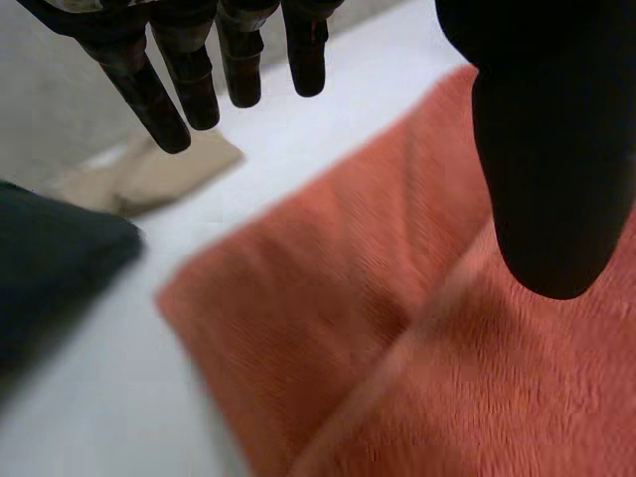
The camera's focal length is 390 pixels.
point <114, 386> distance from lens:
19.9 cm
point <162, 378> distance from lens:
19.6 cm
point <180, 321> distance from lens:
21.8 cm
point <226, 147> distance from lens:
38.1 cm
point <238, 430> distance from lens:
16.4 cm
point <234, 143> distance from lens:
39.3 cm
